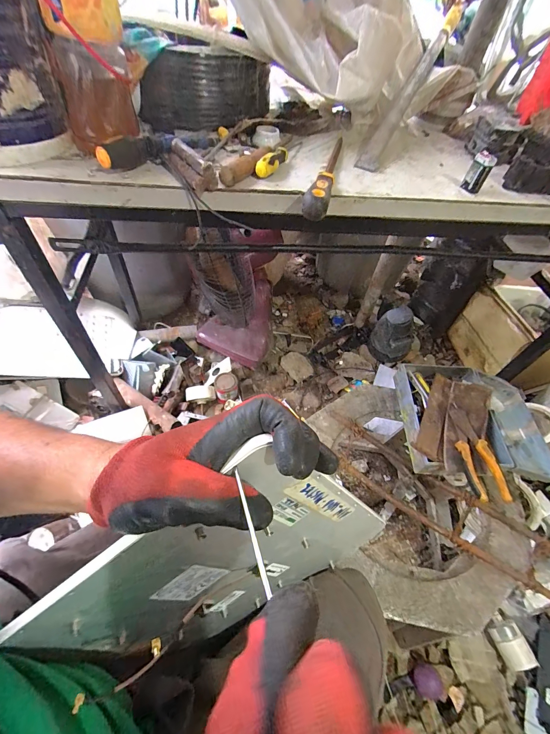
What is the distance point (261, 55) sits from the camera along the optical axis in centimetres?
45.4

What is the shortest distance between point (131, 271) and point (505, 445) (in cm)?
108.4

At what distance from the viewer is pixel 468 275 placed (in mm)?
1080

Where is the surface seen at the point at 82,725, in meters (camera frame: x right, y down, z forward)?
(-0.135, 0.250, 0.215)

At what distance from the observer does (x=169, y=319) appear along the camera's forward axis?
1.242 m

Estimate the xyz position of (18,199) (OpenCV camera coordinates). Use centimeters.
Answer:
(-30.6, -20.0, 36.8)

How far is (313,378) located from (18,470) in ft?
3.056

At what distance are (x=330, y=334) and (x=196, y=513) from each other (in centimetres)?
113.0

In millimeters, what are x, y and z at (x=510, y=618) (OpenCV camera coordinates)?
(529, 566, 692)

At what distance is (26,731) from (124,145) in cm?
54.3

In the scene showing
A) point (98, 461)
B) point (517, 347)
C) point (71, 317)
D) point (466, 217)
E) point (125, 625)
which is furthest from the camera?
point (517, 347)

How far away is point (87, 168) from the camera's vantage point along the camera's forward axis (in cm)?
38.1

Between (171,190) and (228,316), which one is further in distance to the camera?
(228,316)

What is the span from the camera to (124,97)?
1.125 ft

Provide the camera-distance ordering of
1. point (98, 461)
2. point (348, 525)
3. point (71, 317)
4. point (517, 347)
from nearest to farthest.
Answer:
point (98, 461)
point (348, 525)
point (71, 317)
point (517, 347)

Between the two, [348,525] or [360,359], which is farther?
[360,359]

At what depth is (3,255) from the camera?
0.786 metres

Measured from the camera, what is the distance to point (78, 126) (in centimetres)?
37.1

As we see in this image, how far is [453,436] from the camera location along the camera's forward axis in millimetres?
534

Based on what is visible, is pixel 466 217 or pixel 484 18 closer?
pixel 466 217

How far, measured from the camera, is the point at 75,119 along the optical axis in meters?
0.368

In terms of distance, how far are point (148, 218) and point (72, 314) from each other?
0.889ft

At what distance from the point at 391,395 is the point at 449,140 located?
1.704 ft
